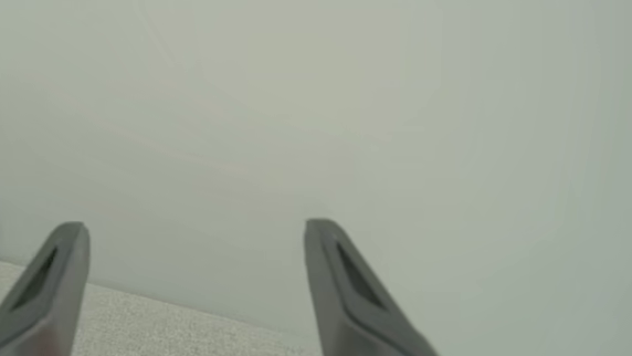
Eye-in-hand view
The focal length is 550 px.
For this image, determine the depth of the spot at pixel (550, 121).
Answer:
0.617 m
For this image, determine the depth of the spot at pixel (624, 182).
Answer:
0.659 m
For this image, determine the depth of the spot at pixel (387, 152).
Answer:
0.616 m
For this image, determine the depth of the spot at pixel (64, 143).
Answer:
0.573 m
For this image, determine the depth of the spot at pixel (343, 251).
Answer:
0.102 m
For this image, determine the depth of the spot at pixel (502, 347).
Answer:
0.762 m
